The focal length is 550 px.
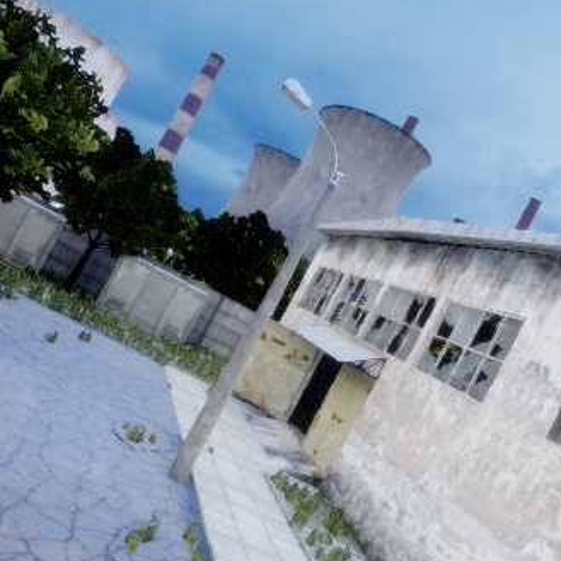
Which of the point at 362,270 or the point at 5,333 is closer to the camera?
the point at 5,333

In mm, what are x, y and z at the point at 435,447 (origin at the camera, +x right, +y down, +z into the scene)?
(4252, 4639, 16043)

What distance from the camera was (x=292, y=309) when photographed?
31.0 m

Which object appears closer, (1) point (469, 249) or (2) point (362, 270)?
(1) point (469, 249)

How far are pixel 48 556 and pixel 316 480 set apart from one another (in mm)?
12815

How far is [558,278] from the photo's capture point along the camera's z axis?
15089 millimetres

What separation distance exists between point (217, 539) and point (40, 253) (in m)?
21.0

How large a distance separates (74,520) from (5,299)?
45.3 feet

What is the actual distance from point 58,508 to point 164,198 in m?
23.5

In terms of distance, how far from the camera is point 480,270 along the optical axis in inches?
713

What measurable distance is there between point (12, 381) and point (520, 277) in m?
14.4

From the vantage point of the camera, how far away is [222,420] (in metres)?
21.8

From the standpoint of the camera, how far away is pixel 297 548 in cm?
1423

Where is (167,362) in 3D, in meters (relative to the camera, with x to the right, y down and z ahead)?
(-5.50, 3.86, 25.92)

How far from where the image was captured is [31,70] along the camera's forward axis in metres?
14.3

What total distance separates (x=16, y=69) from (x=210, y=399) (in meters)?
10.4

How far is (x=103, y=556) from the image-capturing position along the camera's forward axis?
9.34 metres

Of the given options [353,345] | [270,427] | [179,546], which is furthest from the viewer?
[270,427]

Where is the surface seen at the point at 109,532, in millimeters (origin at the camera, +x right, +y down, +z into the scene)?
(-3211, 4660, 10118)

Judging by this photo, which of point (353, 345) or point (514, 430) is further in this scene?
point (353, 345)

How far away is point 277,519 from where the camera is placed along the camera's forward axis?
15279mm

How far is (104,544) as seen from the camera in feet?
31.8

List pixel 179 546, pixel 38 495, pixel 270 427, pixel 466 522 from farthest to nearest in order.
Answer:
pixel 270 427
pixel 466 522
pixel 179 546
pixel 38 495
